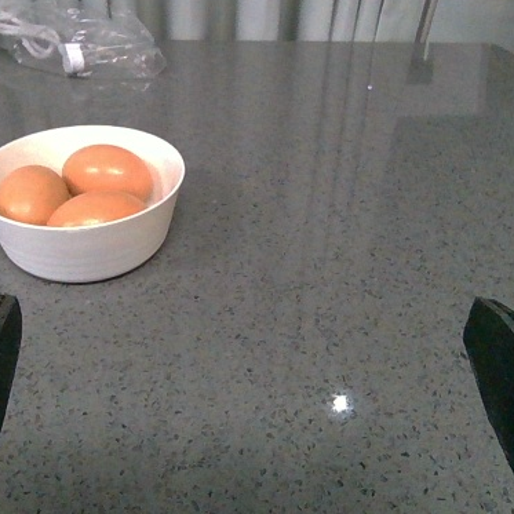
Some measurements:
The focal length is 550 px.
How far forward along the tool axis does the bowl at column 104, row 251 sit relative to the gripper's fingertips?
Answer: 5.8 in
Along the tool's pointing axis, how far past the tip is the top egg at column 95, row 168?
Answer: 8.5 in
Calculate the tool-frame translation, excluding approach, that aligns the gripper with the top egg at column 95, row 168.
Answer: left by 2.6 in, then down by 3.3 in
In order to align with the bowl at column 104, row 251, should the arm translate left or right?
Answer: left
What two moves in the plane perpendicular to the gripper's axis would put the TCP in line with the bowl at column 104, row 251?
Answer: left by 2.0 in, then down by 3.7 in
